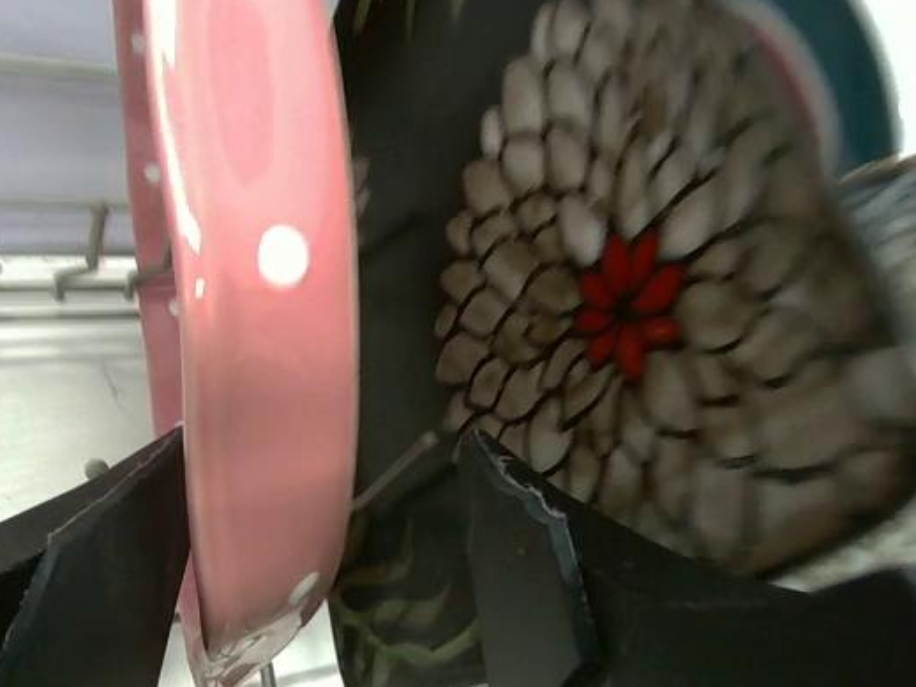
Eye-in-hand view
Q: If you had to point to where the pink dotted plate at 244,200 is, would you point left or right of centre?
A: left
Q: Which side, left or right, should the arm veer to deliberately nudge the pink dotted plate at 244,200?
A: left
